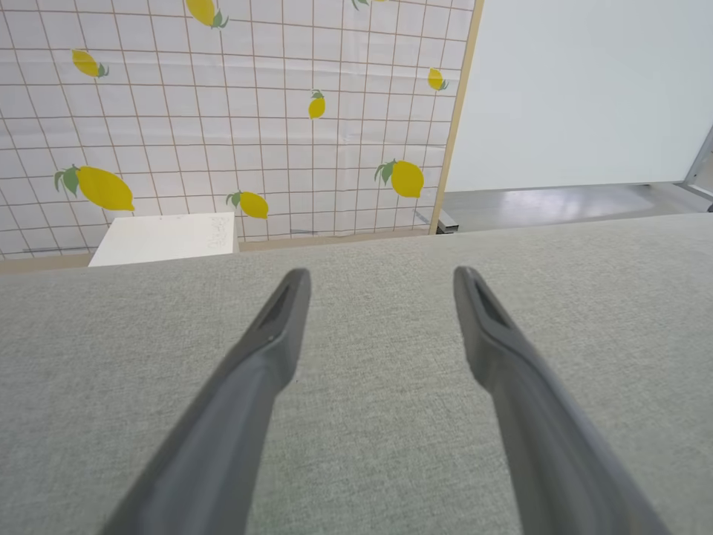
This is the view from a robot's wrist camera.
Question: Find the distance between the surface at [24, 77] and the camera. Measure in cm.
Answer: 51.8

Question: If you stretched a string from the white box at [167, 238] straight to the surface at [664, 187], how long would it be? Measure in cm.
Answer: 178.0

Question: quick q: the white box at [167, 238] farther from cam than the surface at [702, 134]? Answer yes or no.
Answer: no

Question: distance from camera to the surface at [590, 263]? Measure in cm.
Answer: 27.9

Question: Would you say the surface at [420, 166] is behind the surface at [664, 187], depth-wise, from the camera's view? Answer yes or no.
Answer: no

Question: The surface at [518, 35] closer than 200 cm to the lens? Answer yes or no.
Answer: yes

